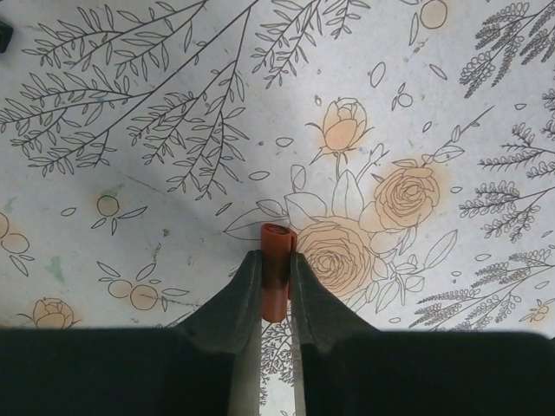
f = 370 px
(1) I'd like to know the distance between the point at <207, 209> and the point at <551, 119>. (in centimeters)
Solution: 13.5 centimeters
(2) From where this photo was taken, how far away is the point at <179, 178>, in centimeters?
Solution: 13.7 centimeters
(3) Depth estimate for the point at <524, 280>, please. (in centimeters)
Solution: 16.8 centimeters
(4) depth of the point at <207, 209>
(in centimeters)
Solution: 14.3 centimeters
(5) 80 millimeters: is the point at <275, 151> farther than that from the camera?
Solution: yes
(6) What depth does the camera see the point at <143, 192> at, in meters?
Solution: 0.138 meters
